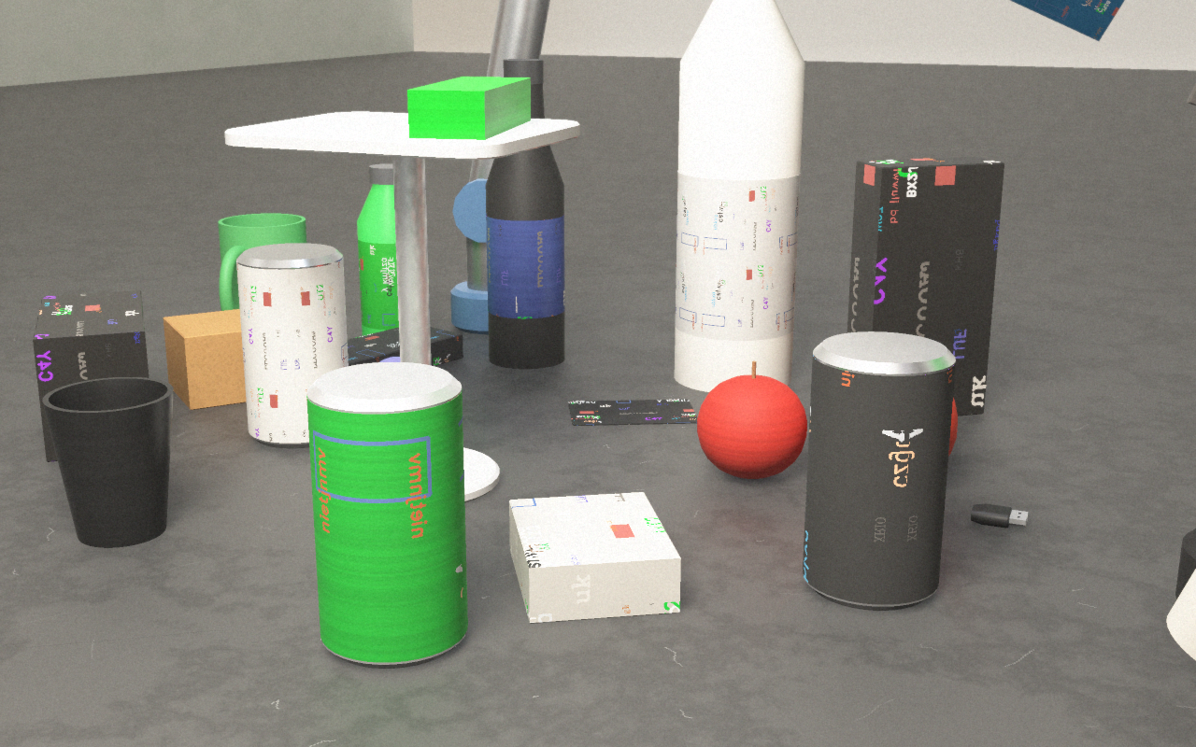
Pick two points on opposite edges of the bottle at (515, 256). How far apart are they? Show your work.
Real size ≈ 5.8 cm
Edge pixels: (487, 257), (564, 256)
Size in the image = sqrt((564 - 487)^2 + (257 - 256)^2) = 77 px
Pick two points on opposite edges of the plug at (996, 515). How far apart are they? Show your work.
Real size ≈ 2.9 cm
Edge pixels: (972, 512), (1027, 520)
Size in the image = sqrt((1027 - 972)^2 + (520 - 512)^2) = 56 px
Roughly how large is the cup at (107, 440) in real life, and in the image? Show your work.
Real size ≈ 9.4 cm
Edge pixels: (107, 378), (107, 547)
Size in the image = 547 - 378 = 169 px
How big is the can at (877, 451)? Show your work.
Real size ≈ 13.1 cm
Edge pixels: (866, 608), (886, 333)
Size in the image = sqrt((886 - 866)^2 + (608 - 333)^2) = 276 px
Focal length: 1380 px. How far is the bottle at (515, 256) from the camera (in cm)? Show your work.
Distance = focal length * real size / size in the image = 1380 * 5.8 / 77 = 103.9 cm
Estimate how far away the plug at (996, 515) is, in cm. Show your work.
Distance = focal length * real size / size in the image = 1380 * 2.9 / 56 = 71.5 cm
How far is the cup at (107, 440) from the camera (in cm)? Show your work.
Distance = focal length * real size / size in the image = 1380 * 9.4 / 169 = 76.8 cm
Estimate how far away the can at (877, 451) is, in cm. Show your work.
Distance = focal length * real size / size in the image = 1380 * 13.1 / 276 = 65.5 cm
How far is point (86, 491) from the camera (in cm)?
71.0
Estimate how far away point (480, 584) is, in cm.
68.0
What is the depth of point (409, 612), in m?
0.59
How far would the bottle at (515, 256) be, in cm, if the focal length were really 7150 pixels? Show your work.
Distance = focal length * real size / size in the image = 7150 * 5.8 / 77 = 538.6 cm
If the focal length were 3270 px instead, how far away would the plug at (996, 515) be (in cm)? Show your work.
Distance = focal length * real size / size in the image = 3270 * 2.9 / 56 = 169.3 cm
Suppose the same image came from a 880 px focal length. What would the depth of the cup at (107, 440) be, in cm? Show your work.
Distance = focal length * real size / size in the image = 880 * 9.4 / 169 = 48.9 cm
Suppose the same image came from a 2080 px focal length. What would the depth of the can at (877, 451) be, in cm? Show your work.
Distance = focal length * real size / size in the image = 2080 * 13.1 / 276 = 98.7 cm
